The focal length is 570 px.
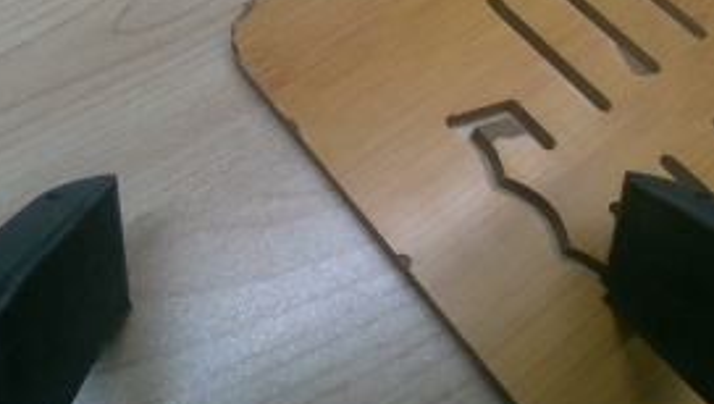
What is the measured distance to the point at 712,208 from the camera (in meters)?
0.077

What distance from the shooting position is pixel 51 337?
0.065m

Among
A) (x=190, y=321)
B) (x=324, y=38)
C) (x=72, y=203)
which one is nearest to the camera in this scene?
(x=72, y=203)

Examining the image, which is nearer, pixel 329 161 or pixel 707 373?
pixel 707 373

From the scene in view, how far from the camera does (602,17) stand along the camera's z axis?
125mm

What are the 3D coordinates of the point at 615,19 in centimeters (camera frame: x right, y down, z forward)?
(5.5, -3.9, 12.5)

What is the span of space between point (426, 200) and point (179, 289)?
0.048 m

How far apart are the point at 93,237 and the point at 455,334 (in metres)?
0.061

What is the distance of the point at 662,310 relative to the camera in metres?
0.082

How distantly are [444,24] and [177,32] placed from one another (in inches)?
2.25

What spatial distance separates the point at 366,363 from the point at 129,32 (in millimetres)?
83

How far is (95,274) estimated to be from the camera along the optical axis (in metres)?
0.075

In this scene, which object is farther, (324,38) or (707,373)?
(324,38)

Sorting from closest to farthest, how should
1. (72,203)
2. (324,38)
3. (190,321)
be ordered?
(72,203) < (190,321) < (324,38)

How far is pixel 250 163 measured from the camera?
0.108 meters

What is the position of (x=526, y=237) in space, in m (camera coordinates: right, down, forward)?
(0.030, 0.006, 0.107)

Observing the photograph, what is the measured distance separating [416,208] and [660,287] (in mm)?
41

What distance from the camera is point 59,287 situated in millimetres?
66

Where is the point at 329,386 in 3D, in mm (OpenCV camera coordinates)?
(-5, 30, 96)

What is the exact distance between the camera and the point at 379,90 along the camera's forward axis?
114 millimetres

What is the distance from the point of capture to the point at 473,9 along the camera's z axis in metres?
0.123

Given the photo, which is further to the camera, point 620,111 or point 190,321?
point 620,111

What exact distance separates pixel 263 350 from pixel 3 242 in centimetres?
4.6
